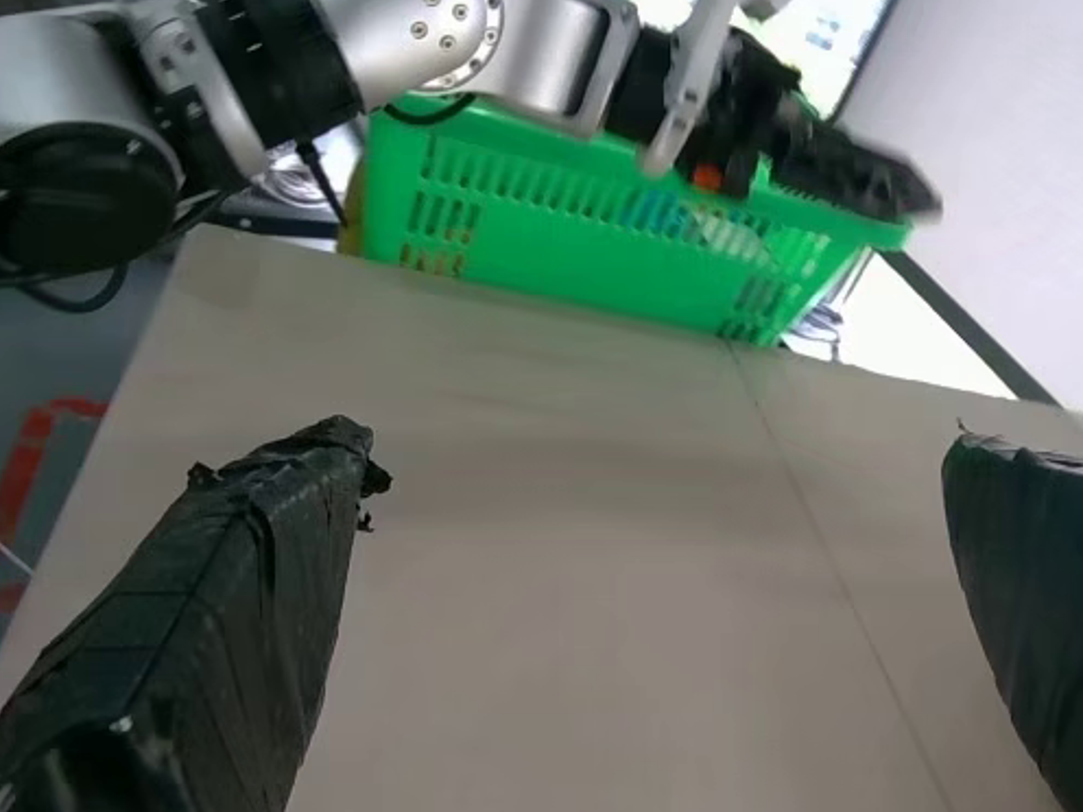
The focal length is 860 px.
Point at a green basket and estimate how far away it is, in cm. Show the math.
Pixel: (483, 197)
Endpoints: (367, 170), (838, 274)
Apparent size = sqrt((838 - 367)**2 + (274 - 170)**2) = 482 px
Physical size ~ 31.9 cm
Depth = focal length * physical size / apparent size = 860 * 31.9 / 482 = 56.9 cm
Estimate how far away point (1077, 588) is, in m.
0.075
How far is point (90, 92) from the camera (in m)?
0.272
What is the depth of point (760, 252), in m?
0.575
